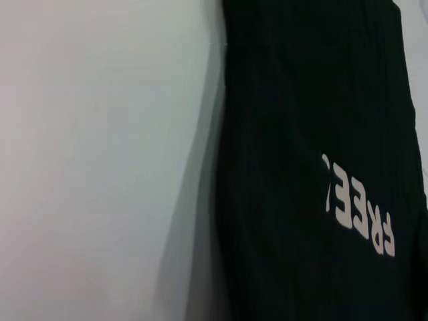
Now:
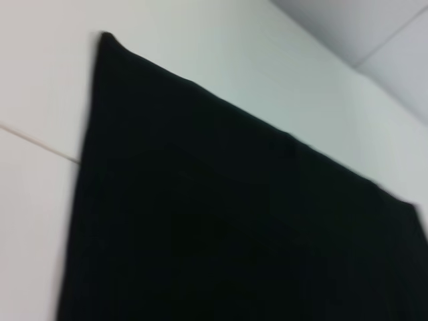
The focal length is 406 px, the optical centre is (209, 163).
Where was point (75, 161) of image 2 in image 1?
out of view
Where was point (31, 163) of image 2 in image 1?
out of view
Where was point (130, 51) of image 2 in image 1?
out of view
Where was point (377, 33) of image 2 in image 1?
out of view
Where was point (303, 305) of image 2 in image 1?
[335, 62]
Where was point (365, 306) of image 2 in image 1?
[368, 89]
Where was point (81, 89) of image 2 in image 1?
out of view
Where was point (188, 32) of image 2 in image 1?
out of view
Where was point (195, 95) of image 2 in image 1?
out of view
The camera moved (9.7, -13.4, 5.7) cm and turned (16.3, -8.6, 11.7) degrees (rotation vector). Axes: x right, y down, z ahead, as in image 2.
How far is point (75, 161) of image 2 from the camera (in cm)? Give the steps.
In image 1: out of view, so can't triangulate
Depth ≈ 28.8 cm
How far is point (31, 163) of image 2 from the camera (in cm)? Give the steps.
In image 1: out of view, so can't triangulate
Depth ≈ 26.6 cm
